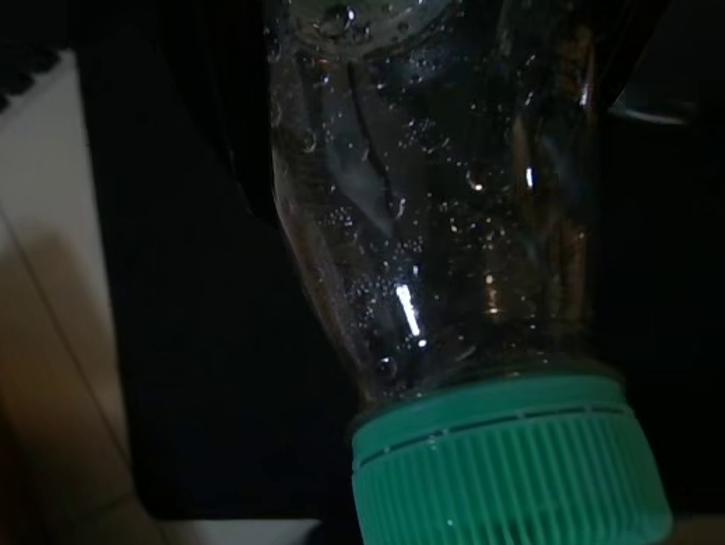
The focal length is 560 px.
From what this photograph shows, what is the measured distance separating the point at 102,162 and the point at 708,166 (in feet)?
2.520

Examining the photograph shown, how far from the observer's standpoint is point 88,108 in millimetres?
794

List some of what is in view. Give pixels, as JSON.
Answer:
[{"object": "green cap", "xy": [509, 473]}, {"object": "clear plastic bottle", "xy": [432, 201]}]

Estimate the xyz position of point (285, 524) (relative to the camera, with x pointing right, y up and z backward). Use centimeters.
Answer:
(-10.5, -34.6, -74.1)

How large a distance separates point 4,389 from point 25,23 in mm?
550

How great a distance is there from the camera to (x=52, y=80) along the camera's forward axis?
0.812 meters

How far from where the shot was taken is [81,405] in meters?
0.817

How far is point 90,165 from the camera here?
799 millimetres

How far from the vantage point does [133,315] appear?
786 millimetres

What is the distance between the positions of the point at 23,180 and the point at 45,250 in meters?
0.114

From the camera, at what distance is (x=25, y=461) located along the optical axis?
0.837 m

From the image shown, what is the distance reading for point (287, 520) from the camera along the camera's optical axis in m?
0.740

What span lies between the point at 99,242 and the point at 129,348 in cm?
16.3

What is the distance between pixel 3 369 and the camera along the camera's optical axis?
2.776 ft

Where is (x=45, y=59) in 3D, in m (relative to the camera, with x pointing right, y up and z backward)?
(-0.465, 0.313, -0.798)
